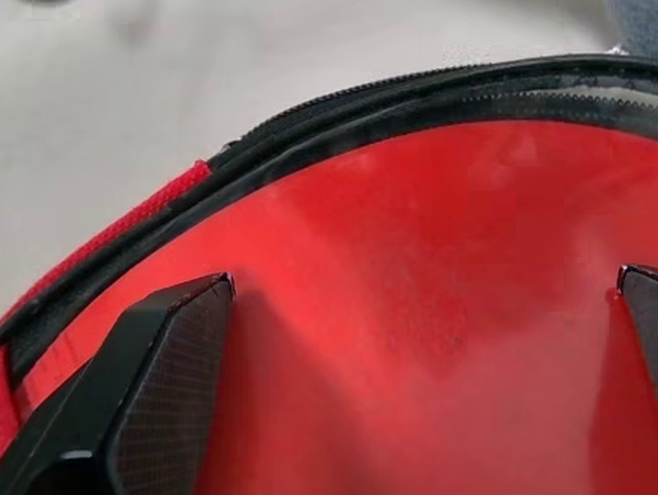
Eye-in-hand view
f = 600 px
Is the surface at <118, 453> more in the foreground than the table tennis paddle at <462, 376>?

Yes

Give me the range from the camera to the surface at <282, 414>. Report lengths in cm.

9.9 cm

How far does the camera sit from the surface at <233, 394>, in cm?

10.1 cm

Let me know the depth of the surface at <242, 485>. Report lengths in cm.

9.3 cm

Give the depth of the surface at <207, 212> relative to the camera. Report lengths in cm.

12.0 cm

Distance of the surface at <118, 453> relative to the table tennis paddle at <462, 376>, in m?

0.057 m

